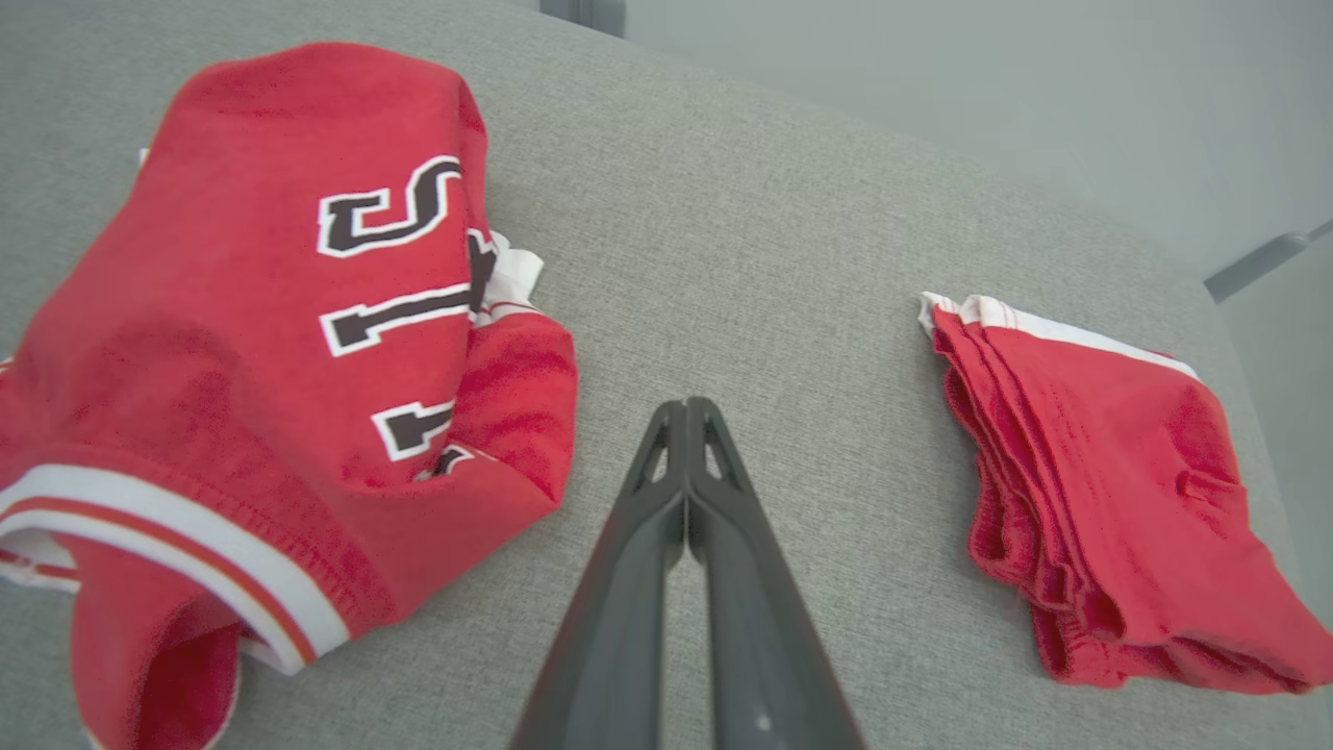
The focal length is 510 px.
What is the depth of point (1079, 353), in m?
0.231
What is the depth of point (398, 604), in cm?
14.6
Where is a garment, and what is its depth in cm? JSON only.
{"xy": [288, 378], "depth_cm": 12.4}
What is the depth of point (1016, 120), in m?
0.602
